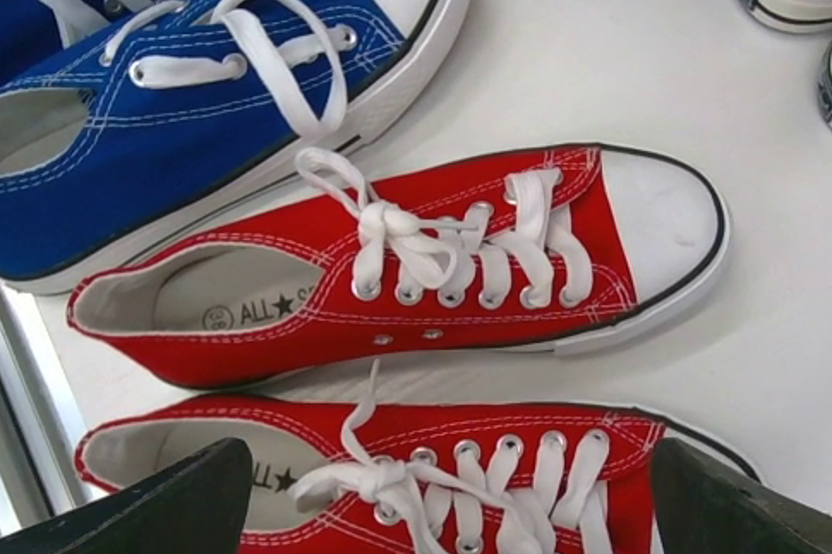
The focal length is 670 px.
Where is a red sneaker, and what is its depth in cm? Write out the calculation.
Location: (561, 247)
Opposite edges: (81, 286), (726, 223)
Size in pixels = sqrt((726 - 81)^2 + (286 - 223)^2) = 648 px
True size: about 23.8 cm
Depth = focal length * true size / size in pixels = 670 * 23.8 / 648 = 24.6 cm
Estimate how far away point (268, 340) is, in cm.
23.8
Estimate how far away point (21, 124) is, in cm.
25.5
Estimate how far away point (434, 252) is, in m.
0.223
